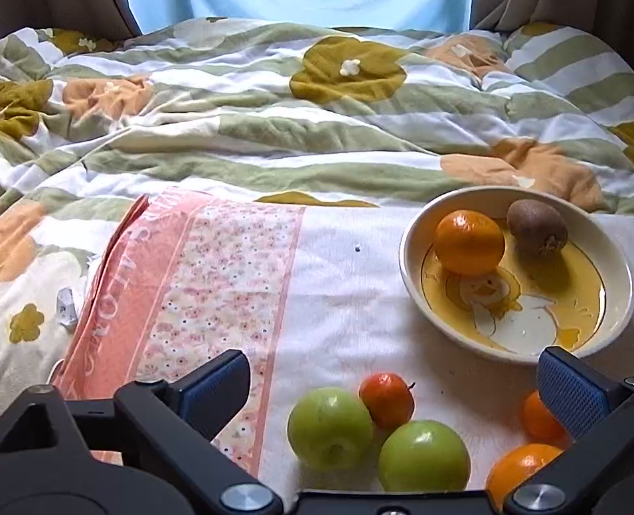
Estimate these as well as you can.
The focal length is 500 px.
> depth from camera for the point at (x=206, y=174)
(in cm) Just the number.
88.4
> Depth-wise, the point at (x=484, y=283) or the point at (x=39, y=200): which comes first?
point at (x=484, y=283)
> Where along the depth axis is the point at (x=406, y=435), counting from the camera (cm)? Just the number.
27.0
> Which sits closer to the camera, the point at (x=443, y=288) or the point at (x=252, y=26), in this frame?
point at (x=443, y=288)
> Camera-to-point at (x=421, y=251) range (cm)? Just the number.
41.8
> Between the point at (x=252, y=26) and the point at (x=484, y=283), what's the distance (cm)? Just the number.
107.5
